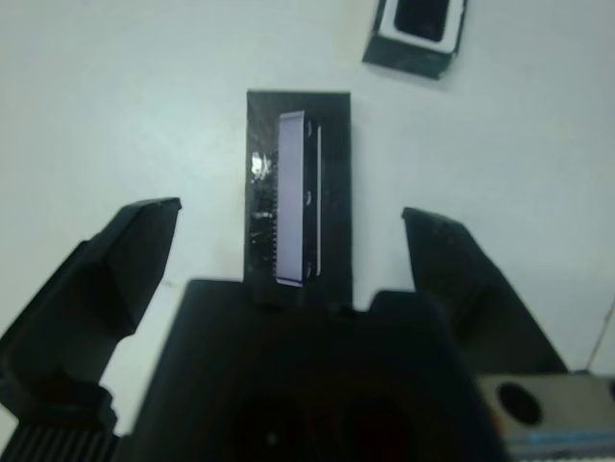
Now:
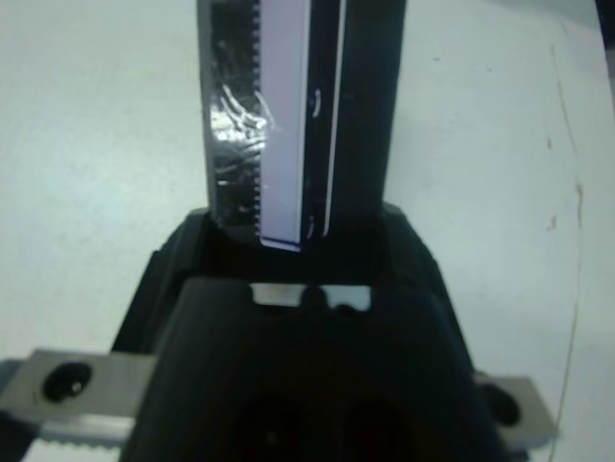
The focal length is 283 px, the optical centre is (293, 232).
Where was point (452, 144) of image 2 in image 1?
[548, 42]
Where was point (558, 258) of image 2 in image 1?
out of view
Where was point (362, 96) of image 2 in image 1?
moved
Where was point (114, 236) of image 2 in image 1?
[287, 78]
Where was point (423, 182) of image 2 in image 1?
[520, 67]
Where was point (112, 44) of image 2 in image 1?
out of view
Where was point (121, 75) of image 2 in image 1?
out of view
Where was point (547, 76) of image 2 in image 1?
out of view
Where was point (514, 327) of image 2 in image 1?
[586, 196]
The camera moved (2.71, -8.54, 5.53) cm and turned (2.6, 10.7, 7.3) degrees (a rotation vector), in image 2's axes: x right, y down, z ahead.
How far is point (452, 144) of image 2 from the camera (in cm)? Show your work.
In image 1: (548, 42)
Lens distortion: too large to triangulate
Depth by eye ≈ 15.5 cm
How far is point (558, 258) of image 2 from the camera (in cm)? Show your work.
In image 1: out of view, so can't triangulate
Depth by eye ≈ 16.1 cm
